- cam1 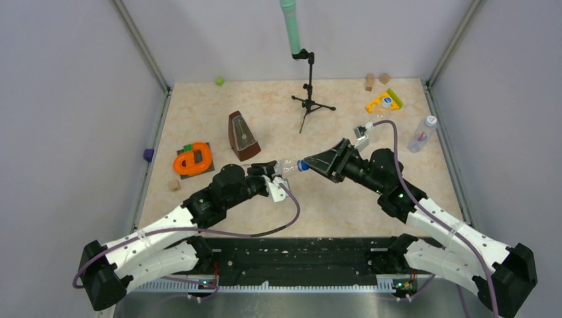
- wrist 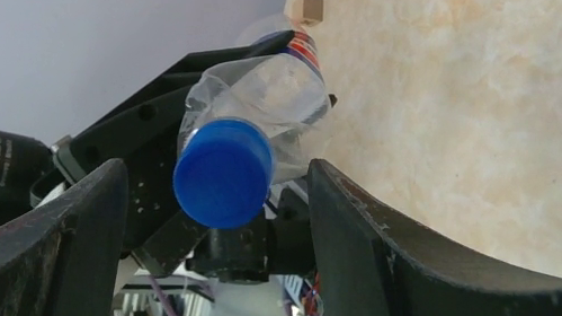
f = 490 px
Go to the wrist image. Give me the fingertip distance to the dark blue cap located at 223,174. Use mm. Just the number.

4

